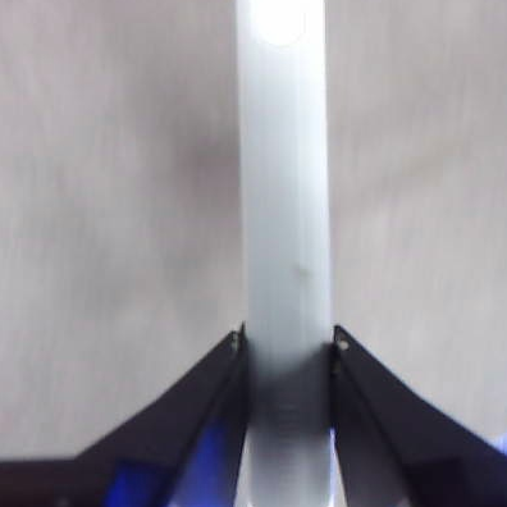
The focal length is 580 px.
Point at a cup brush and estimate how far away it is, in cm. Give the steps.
Position in the image: (282, 177)
Endpoints: (243, 228), (328, 226)
Apparent span = √((328 - 243)² + (228 - 226)²) = 85 px
Actual span ≈ 1.7 cm
Distance from the camera = focal length × actual span / apparent span = 580 × 1.7 / 85 = 11.6 cm
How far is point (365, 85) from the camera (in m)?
0.342
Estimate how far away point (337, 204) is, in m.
0.325
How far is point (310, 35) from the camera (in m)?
0.112
